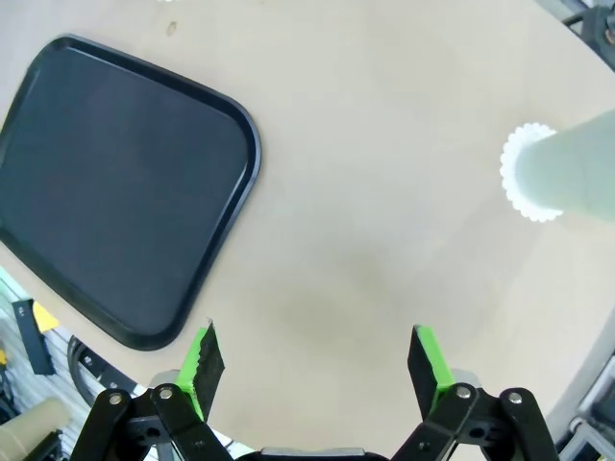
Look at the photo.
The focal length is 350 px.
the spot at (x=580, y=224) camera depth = 0.291 meters
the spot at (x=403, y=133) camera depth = 0.291 meters
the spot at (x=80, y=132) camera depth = 0.298 meters
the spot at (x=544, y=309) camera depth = 0.303 meters
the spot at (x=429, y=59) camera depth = 0.281 meters
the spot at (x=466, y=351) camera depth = 0.311 meters
